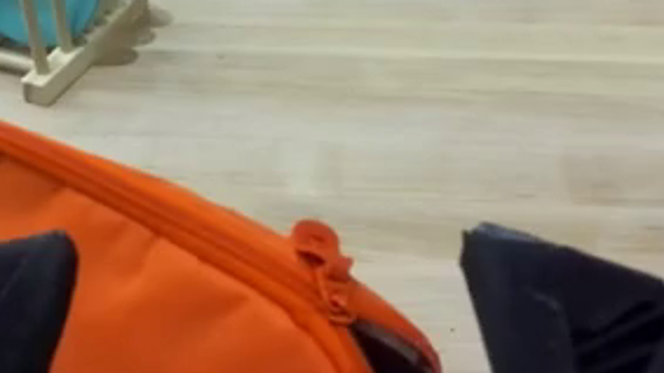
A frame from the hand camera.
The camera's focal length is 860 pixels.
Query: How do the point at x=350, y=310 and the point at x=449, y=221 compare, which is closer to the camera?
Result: It's the point at x=350, y=310.
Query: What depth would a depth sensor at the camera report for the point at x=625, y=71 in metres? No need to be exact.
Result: Somewhere near 0.54 m.
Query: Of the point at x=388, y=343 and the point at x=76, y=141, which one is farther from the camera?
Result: The point at x=76, y=141 lies farther out.
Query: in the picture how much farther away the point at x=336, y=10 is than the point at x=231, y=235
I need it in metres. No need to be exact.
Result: By about 0.31 m.
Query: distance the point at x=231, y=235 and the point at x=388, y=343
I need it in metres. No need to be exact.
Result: That's roughly 0.06 m.
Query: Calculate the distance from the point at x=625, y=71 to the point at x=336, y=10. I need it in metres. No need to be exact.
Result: That's roughly 0.19 m.
